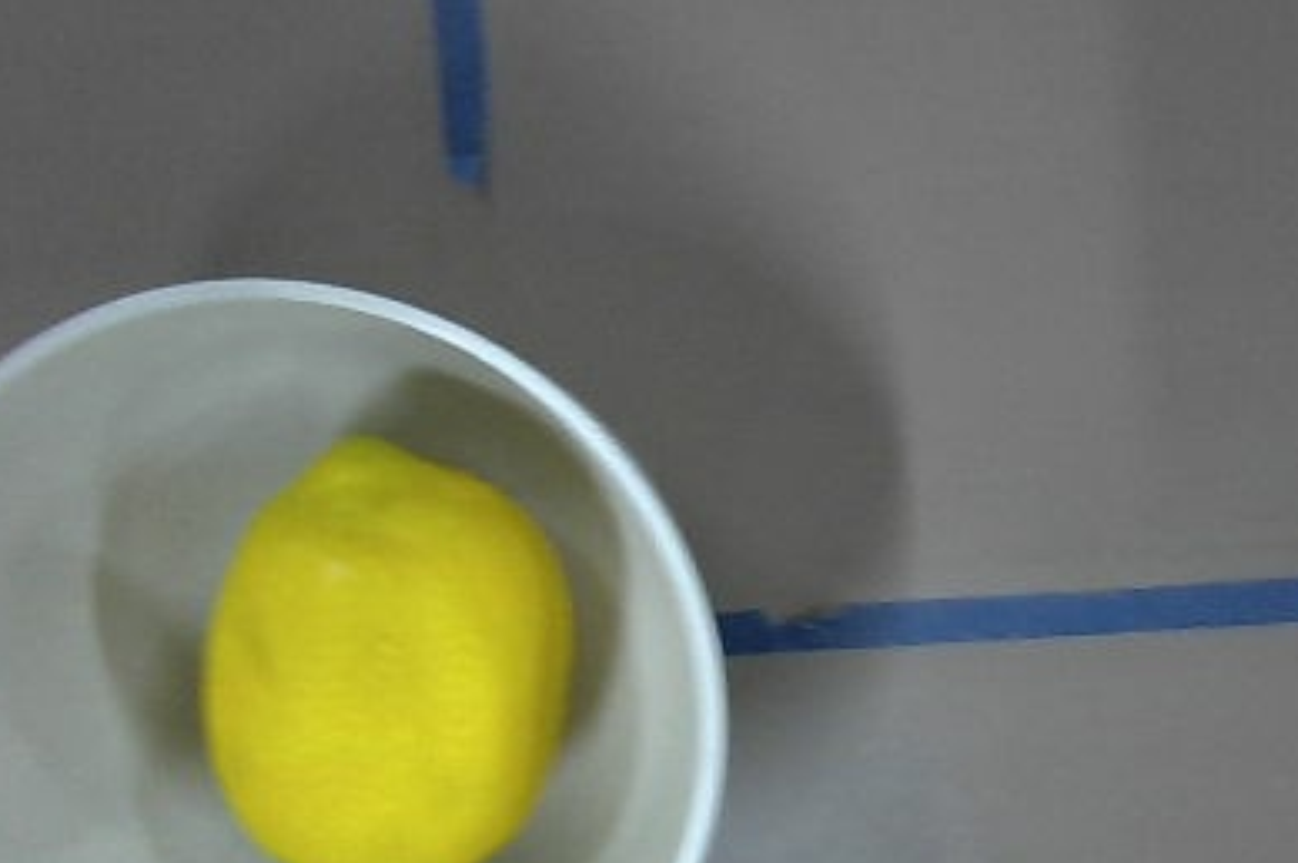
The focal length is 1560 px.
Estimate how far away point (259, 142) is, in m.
0.31
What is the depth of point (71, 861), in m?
0.30
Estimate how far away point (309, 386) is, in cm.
31.5
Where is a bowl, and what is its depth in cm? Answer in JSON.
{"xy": [58, 523], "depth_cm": 29.3}
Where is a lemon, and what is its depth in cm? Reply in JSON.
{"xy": [386, 640], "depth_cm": 27.0}
